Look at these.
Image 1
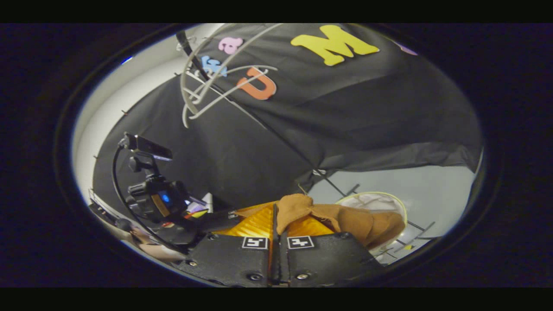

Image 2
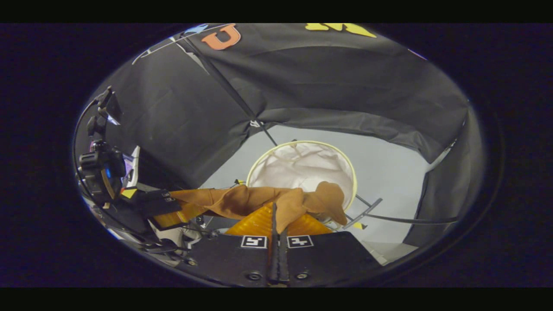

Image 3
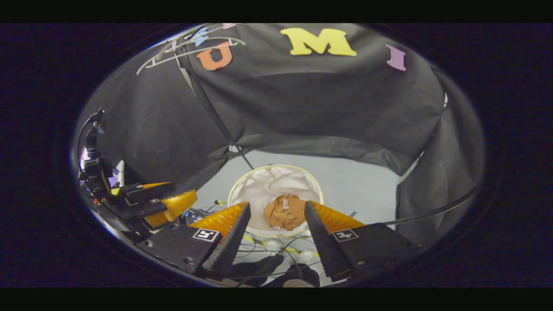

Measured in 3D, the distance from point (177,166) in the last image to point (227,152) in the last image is 582 mm.
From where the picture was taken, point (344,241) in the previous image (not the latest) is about 63 mm away.
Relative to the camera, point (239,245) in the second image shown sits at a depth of 64 mm.
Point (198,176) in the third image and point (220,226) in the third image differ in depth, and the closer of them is point (220,226) in the third image.
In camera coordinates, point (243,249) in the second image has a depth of 61 mm.
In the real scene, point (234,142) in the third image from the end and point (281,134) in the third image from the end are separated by 391 mm, point to point.
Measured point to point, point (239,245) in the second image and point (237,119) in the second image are 1134 mm apart.
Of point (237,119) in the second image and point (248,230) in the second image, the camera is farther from point (237,119) in the second image.
